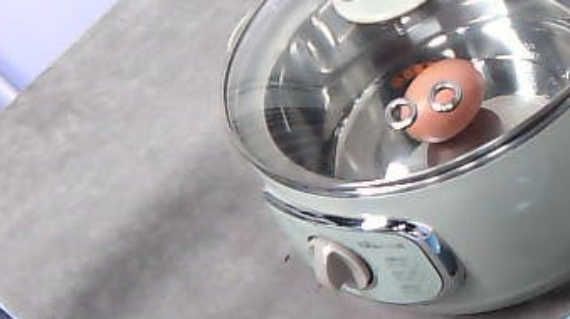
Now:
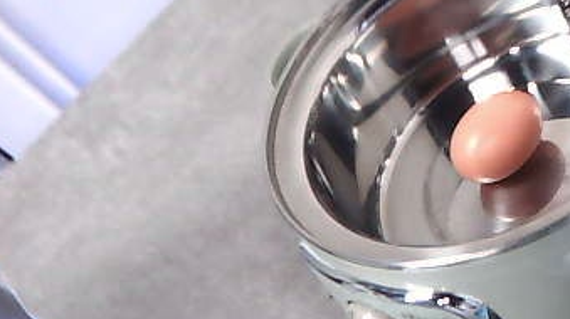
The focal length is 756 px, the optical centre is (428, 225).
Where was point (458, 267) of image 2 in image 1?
[409, 193]
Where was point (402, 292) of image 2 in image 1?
[359, 221]
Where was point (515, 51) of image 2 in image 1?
[461, 31]
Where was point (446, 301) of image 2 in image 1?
[399, 227]
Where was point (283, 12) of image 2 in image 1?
[237, 6]
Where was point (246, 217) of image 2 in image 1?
[202, 191]
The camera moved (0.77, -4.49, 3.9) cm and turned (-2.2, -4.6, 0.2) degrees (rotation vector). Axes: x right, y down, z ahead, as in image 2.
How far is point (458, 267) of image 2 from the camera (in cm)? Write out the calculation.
Same point in image 1: (409, 193)
Lens distortion: small
Without the rotation = (409, 193) rotated by (2.2, 4.6, -0.2) degrees = (470, 164)
Disparity in y = 164 - 267 = -103 px
Pixels from centre = 164 - 225 = -61 px
Depth = (focal length · move down - pixels from centre · move ahead) / disparity = (756 · (-4.49) - (-61) · 3.9) / (-103) = (-3394.44 - (-237.9)) / (-103) = -3156.54 / (-103) = 30.6 cm
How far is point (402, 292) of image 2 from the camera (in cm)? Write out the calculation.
Same point in image 1: (359, 221)
Lens distortion: small
Without the rotation = (359, 221) rotated by (2.2, 4.6, -0.2) degrees = (420, 192)
Disparity in y = 192 - 292 = -100 px
Pixels from centre = 192 - 225 = -33 px
Depth = (focal length · move down - pixels from centre · move ahead) / disparity = (756 · (-4.49) - (-33) · 3.9) / (-100) = (-3394.44 - (-128.7)) / (-100) = -3265.74 / (-100) = 32.7 cm
